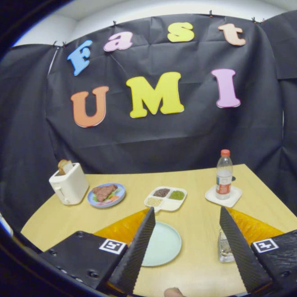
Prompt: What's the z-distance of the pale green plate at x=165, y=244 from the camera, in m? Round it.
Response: 0.33 m.

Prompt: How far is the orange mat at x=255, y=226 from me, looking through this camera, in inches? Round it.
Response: 3 in.

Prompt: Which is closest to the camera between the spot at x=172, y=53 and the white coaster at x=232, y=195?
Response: The white coaster at x=232, y=195.

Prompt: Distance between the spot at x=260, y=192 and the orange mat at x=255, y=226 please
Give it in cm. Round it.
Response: 54 cm.

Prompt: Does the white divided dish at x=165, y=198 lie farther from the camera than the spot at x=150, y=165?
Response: No.

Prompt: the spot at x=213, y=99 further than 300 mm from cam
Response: Yes.

